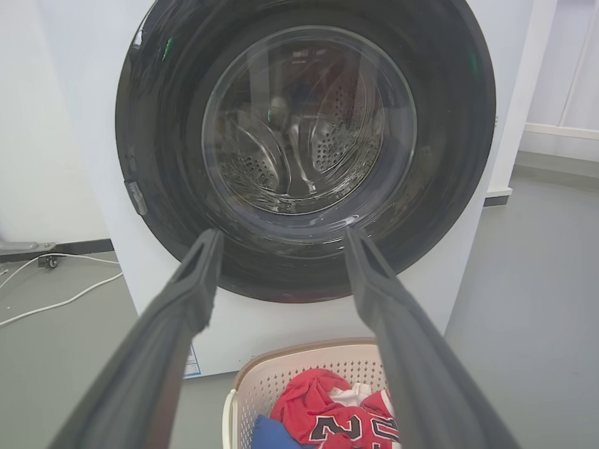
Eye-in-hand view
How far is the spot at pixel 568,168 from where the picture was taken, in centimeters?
Looks like 154.0 centimeters.
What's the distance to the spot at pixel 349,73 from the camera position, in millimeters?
The spot at pixel 349,73 sits about 401 millimeters away.
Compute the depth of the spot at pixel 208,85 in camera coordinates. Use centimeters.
About 36.5 centimeters.
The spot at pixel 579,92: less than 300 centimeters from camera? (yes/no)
yes
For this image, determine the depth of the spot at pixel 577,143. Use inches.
The depth is 61.2 inches.
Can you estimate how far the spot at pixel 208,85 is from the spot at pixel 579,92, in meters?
Around 1.895 meters, point to point.
